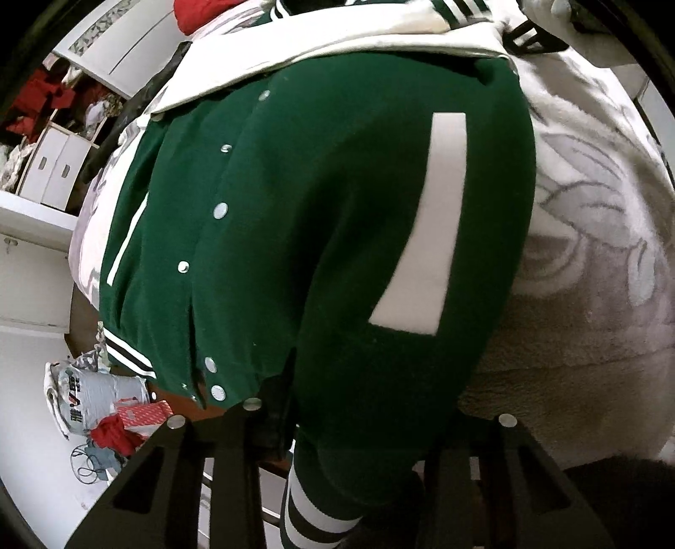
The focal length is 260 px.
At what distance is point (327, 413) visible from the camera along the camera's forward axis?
8.3 centimetres

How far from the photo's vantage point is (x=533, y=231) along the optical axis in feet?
0.482

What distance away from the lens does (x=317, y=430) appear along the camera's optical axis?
0.278ft

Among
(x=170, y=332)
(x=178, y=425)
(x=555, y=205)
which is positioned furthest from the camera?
(x=170, y=332)

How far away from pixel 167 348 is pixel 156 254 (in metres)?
0.098

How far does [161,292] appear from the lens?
0.722 ft

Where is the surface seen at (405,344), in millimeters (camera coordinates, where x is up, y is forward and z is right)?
(-17, 76, 20)

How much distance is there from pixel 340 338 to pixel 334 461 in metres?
0.044

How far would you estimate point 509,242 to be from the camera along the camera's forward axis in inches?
2.81

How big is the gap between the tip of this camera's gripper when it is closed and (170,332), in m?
0.189

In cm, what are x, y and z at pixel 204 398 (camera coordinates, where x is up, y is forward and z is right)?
(-11.7, 23.3, -14.2)

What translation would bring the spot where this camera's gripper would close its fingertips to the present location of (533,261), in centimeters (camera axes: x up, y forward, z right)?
(5.4, 1.6, 13.8)

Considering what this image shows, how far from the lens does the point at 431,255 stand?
0.263ft

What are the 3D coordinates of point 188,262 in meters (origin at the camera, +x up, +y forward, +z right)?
(0.024, 0.214, -0.139)

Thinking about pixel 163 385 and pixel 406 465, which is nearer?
pixel 406 465

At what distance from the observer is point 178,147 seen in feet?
0.748

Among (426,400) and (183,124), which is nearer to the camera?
(426,400)

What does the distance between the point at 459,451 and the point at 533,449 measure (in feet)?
0.077

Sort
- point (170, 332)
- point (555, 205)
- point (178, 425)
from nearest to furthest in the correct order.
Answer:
1. point (178, 425)
2. point (555, 205)
3. point (170, 332)

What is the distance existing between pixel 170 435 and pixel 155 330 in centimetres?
21.5

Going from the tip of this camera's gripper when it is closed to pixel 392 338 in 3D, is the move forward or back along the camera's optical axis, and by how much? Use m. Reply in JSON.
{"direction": "back", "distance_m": 0.052}

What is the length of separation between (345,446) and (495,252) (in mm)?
80

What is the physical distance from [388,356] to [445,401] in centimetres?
2.3

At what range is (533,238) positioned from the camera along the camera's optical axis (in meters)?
0.147

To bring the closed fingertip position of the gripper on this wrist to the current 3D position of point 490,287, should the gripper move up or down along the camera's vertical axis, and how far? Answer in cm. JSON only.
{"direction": "up", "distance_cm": 3.5}

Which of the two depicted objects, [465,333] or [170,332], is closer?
[465,333]

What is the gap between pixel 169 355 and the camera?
0.727ft
